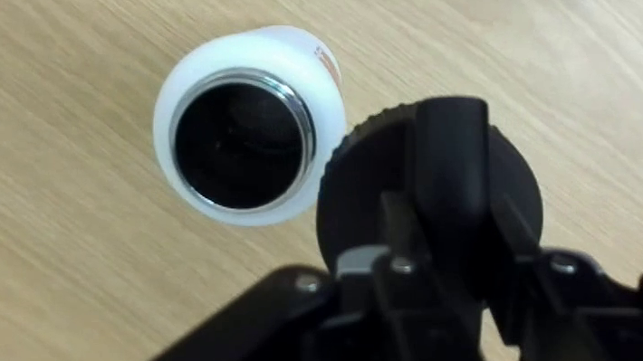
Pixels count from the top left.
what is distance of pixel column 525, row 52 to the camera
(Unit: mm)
About 487 millimetres.
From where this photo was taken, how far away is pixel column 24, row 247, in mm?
About 533 millimetres.
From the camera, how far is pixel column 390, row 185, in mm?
About 197 millimetres.
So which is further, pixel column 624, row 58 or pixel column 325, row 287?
Pixel column 624, row 58.
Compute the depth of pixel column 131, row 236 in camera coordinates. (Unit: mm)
About 529 millimetres.
